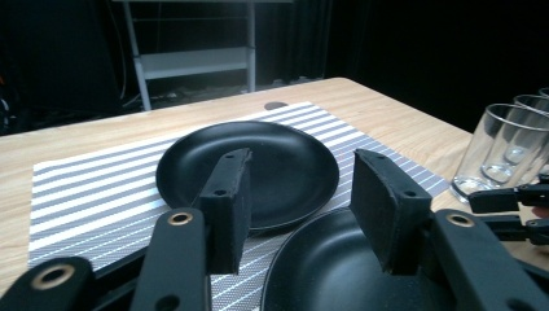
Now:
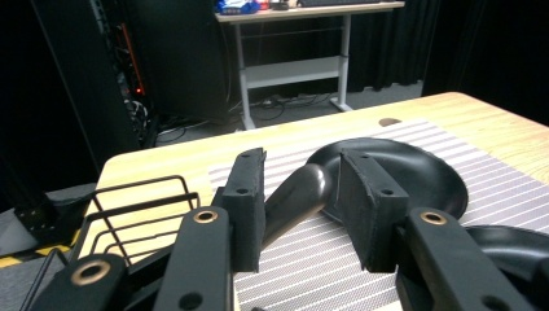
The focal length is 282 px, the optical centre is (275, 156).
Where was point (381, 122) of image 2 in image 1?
[267, 106]
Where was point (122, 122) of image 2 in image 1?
out of view
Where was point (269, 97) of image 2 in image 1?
[174, 90]
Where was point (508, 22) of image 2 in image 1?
[388, 21]
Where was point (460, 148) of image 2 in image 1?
[340, 130]
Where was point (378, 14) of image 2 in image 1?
[282, 7]
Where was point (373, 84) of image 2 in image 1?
[282, 77]
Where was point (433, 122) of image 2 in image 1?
[318, 105]
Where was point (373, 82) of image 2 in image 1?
[282, 75]
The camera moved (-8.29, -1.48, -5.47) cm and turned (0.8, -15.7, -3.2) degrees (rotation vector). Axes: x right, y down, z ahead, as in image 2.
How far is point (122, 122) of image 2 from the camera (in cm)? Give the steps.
Same point in image 1: out of view, so can't triangulate
Depth by eye ≈ 136.2 cm
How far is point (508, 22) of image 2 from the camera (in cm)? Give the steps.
Same point in image 1: (388, 21)
Lens distortion: small
Corrected for the turn = (388, 21) rotated by (-0.8, 15.7, 3.2) degrees = (500, 13)
Shift in y = 13 - 22 = -9 px, too small to triangulate
Depth by eye ≈ 119.8 cm
